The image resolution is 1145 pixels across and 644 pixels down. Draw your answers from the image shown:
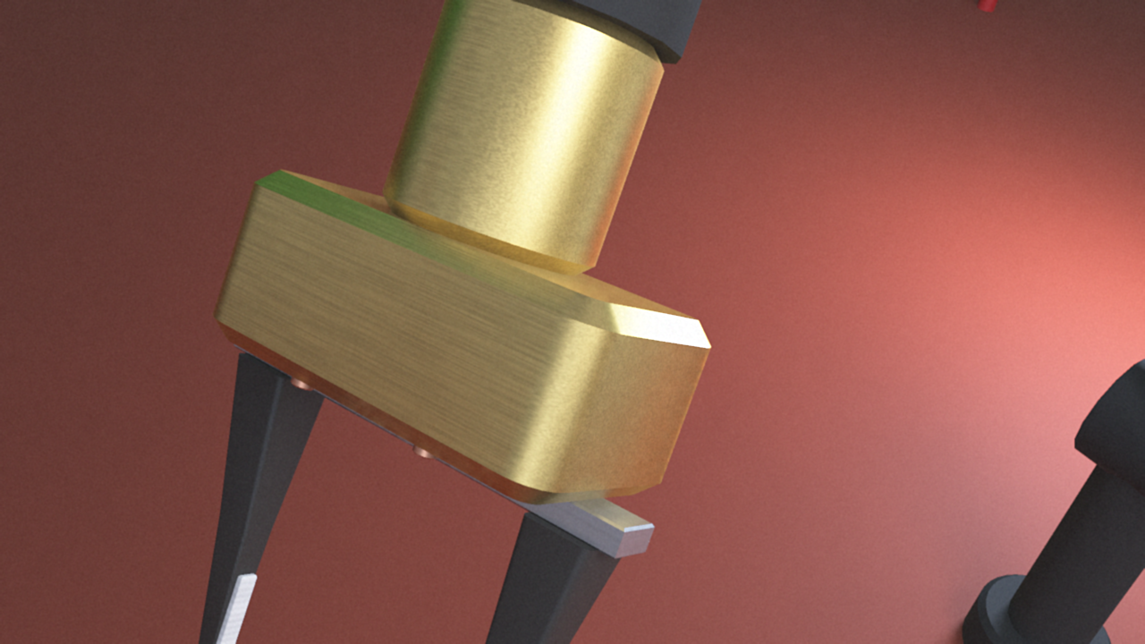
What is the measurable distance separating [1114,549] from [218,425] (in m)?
0.576

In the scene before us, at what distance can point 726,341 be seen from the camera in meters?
0.934

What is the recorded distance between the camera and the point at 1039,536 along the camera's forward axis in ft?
2.639

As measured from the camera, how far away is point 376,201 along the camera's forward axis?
0.229 m

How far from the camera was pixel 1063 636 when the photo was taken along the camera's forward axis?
660mm

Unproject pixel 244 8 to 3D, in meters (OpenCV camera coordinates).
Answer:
(-0.395, -0.378, 1.310)

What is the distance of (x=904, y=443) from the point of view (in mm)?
864

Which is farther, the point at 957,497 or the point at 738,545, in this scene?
the point at 957,497

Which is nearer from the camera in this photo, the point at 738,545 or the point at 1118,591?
the point at 1118,591

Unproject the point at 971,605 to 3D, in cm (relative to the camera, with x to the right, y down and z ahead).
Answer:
(27.2, 19.3, 74.0)

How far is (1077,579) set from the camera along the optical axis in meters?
0.636

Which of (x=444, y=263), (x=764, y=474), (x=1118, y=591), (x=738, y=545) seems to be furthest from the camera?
(x=764, y=474)

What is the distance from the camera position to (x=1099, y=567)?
624 mm

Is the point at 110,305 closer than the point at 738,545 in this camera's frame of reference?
No

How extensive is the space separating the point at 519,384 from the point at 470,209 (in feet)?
0.117

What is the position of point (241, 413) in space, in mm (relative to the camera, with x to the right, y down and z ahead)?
(-74, 20, 243)

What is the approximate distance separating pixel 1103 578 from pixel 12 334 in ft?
2.470

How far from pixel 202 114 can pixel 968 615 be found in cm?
84.3

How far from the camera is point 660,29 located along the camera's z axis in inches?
7.84

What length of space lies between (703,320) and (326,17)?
670 millimetres

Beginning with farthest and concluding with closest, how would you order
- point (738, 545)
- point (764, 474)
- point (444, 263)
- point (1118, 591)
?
point (764, 474) → point (738, 545) → point (1118, 591) → point (444, 263)

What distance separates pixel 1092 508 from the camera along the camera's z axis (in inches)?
24.28
